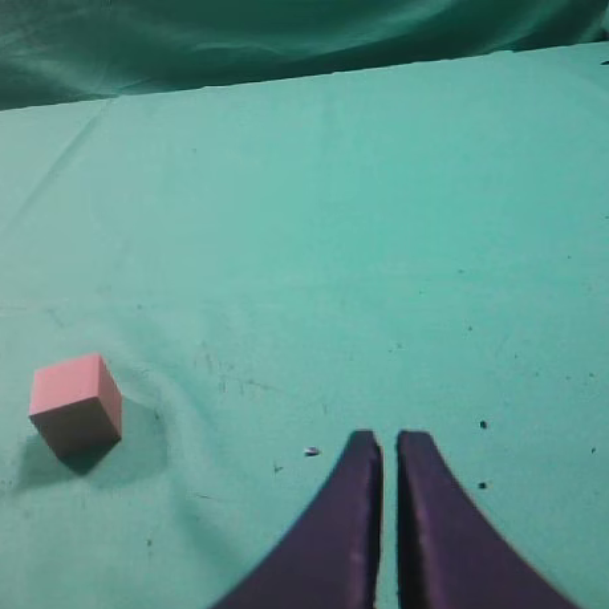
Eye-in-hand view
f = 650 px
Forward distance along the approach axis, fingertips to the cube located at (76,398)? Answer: 147 mm
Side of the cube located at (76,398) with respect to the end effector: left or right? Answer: Left
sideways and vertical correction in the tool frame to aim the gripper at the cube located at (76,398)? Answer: Left 132 mm, down 87 mm
